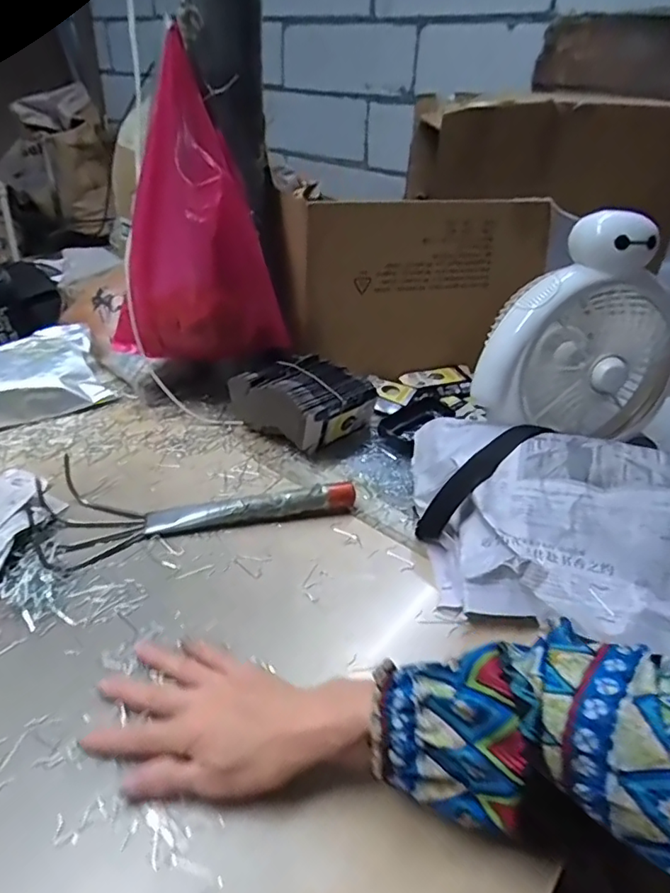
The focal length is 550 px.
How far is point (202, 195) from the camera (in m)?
0.587
